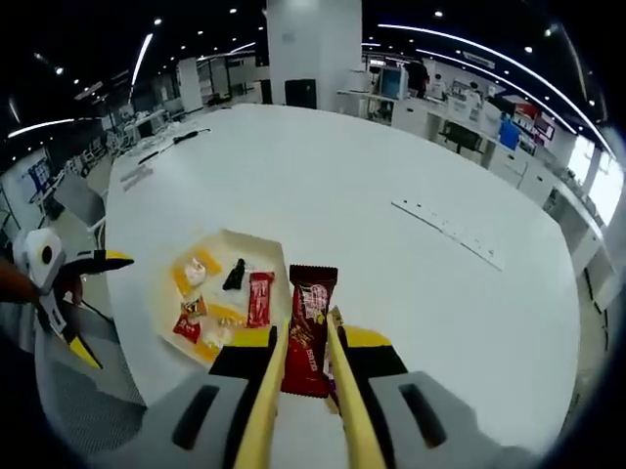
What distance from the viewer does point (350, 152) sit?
60.0cm

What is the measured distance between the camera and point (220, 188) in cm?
47.3

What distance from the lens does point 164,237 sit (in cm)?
35.7

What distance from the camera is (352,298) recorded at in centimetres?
27.3

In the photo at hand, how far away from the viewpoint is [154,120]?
10.462 feet

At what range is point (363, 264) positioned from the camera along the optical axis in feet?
1.027

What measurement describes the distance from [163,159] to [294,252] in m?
0.783

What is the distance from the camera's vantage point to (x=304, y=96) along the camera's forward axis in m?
2.246

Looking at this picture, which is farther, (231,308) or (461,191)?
(461,191)

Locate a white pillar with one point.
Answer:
(313, 49)

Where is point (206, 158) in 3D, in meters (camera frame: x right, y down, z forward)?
(-0.359, -0.274, 0.618)

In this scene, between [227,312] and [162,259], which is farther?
[162,259]

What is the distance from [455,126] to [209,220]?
3250 millimetres

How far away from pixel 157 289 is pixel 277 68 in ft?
11.030

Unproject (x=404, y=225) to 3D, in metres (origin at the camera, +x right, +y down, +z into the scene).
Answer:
(0.184, -0.023, 0.372)

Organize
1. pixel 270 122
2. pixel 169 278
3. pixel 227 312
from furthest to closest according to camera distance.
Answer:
pixel 270 122, pixel 169 278, pixel 227 312

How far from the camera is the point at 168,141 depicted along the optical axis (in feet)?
2.833

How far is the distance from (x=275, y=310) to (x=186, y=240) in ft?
0.770
